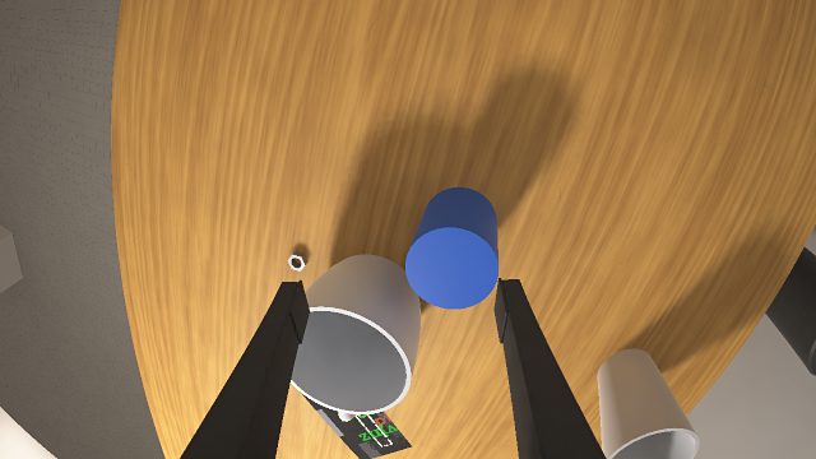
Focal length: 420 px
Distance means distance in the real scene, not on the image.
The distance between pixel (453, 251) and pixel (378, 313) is 5.6 cm.
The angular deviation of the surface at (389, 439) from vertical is 80°.
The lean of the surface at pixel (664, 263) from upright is 90°.
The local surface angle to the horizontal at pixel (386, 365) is 85°.
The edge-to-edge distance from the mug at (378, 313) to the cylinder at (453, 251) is 2.2 cm.
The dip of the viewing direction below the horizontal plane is 64°.
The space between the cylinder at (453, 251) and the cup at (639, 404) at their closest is 13.5 cm.
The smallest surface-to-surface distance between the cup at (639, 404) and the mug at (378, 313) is 14.1 cm.
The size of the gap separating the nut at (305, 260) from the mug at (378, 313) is 1.7 cm.
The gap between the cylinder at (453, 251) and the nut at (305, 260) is 9.4 cm.
